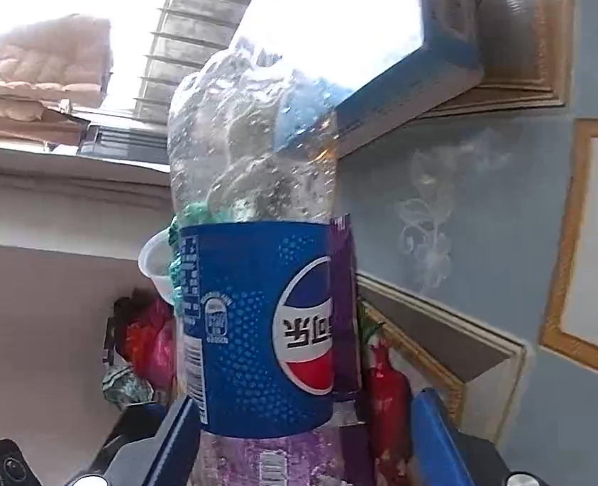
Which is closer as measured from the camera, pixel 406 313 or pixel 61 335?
pixel 406 313

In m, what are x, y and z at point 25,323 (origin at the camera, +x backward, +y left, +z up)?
(-1.415, 1.044, -0.276)

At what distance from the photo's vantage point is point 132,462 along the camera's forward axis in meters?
0.085

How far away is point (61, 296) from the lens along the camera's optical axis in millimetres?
1383

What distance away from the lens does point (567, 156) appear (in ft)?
0.324

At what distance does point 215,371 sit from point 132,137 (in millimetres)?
1942

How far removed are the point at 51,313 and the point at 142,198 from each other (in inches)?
21.65

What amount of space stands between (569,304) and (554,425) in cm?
3.0

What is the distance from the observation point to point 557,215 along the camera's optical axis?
0.327ft

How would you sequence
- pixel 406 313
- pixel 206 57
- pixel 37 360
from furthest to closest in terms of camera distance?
pixel 206 57
pixel 37 360
pixel 406 313

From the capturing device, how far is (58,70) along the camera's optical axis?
1.718m

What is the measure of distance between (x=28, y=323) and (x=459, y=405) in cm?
170.9

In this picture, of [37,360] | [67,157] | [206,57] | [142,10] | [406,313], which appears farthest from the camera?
[206,57]

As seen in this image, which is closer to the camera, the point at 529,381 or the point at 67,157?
the point at 529,381

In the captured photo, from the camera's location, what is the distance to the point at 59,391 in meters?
1.446

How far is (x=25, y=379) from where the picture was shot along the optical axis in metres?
1.401

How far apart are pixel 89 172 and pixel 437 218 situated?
1.474 metres

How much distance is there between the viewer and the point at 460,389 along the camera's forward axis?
12.0 cm

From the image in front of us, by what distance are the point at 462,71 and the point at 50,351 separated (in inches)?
69.92

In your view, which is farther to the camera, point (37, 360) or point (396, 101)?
point (37, 360)

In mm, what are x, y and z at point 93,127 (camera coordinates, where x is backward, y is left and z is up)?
(-1811, 934, 553)

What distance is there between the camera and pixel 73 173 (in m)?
1.367

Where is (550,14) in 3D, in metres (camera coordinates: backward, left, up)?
(-0.106, -0.076, 0.074)
